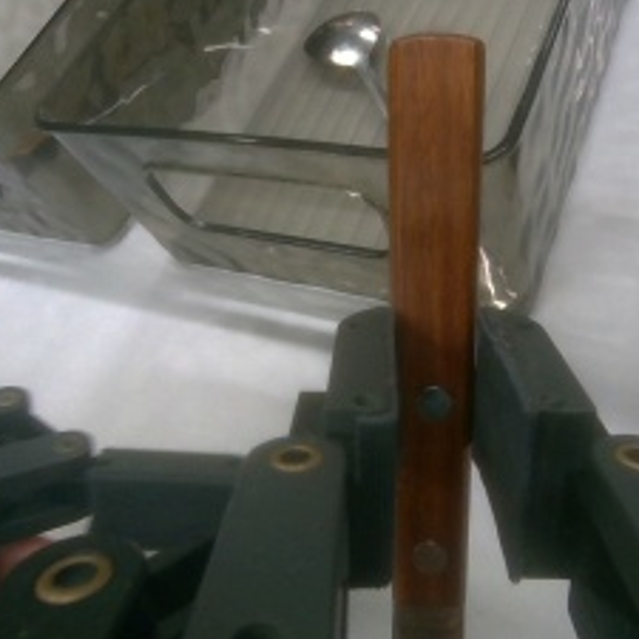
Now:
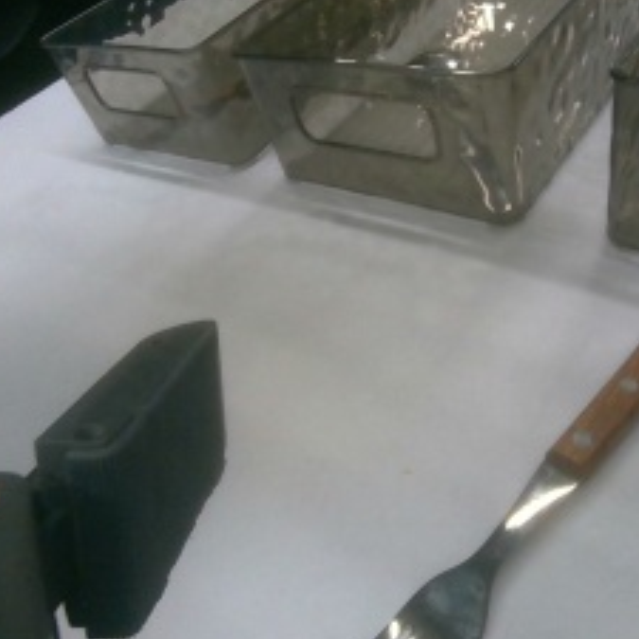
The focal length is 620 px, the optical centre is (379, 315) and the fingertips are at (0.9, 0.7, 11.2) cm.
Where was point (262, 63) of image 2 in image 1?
[89, 137]
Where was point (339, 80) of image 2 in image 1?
[217, 158]
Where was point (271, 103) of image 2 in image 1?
[120, 182]
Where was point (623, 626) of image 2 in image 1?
out of view
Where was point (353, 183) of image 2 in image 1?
[271, 270]
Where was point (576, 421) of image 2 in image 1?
out of view
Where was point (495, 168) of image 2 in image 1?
[489, 266]
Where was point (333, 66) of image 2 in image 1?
[201, 141]
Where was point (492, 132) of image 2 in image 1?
[482, 228]
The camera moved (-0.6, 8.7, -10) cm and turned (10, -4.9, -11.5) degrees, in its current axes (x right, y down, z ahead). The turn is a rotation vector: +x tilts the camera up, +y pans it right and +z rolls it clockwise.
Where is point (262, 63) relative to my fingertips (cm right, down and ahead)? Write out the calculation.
In image 1: (89, 137)
Lens distortion: small
Corrected for the turn = (89, 137) rotated by (-10, 4.9, 11.5) degrees = (188, 208)
Parallax in y = 208 - 63 = 145 px
Pixels from centre = 208 - 315 = -107 px
Depth = (focal length × move down - pixels from centre × move ahead) / parallax = (620 × 8.7 - (-107) × (-10)) / 145 = (5394 - 1070) / 145 = 4324 / 145 = 29.8 cm
Right of the camera = (x - centre x) × depth / focal length = (262 - 379) × 29.8 / 620 = -5.6 cm
Down from the camera = (y - centre y) × depth / focal length = (63 - 315) × 29.8 / 620 = -12.1 cm
From the fingertips = (right, down, depth) - fingertips = (-5.6, -12.1, 29.8) - (0.9, 0.7, 11.2) = (-6.5, -12.8, 18.6) cm
Is that point where the fingertips would close? no
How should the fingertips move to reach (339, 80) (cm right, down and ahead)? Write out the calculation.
In image 1: (217, 158)
Lens distortion: small
Corrected for the turn = (217, 158) rotated by (-10, 4.9, 11.5) degrees = (299, 248)
Parallax in y = 248 - 80 = 168 px
Pixels from centre = 248 - 315 = -67 px
Depth = (focal length × move down - pixels from centre × move ahead) / parallax = (620 × 8.7 - (-67) × (-10)) / 168 = (5394 - 670) / 168 = 4724 / 168 = 28.1 cm
Right of the camera = (x - centre x) × depth / focal length = (339 - 379) × 28.1 / 620 = -1.8 cm
Down from the camera = (y - centre y) × depth / focal length = (80 - 315) × 28.1 / 620 = -10.7 cm
From the fingertips = (right, down, depth) - fingertips = (-1.8, -10.7, 28.1) - (0.9, 0.7, 11.2) = (-2.7, -11.4, 16.9) cm
Is that point where the fingertips would close? no
